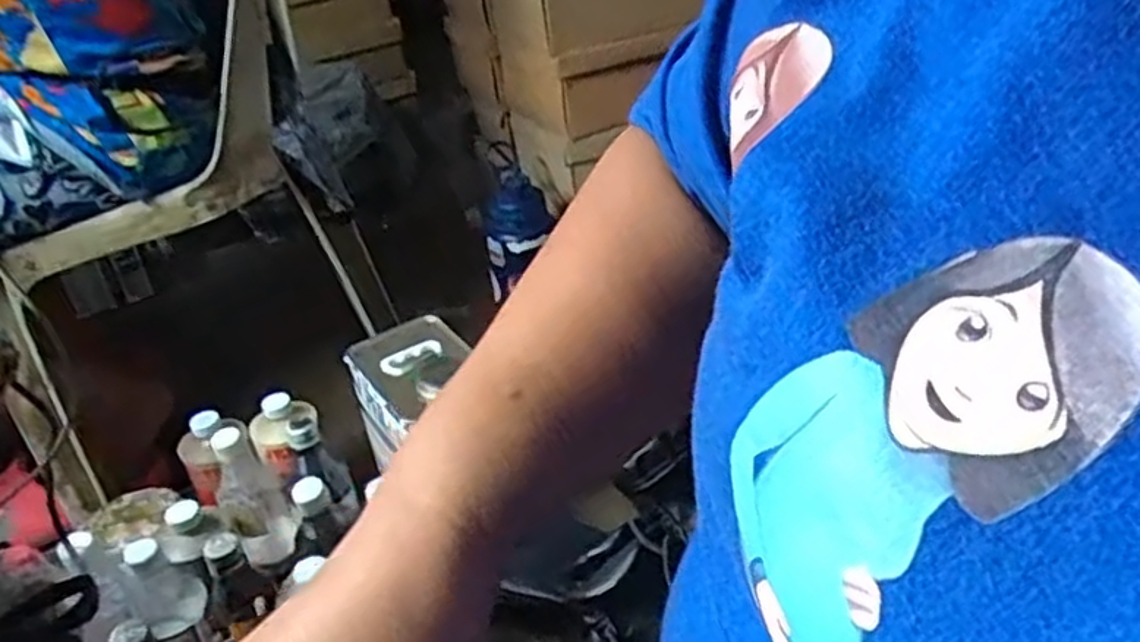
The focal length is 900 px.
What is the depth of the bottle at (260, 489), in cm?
94.2
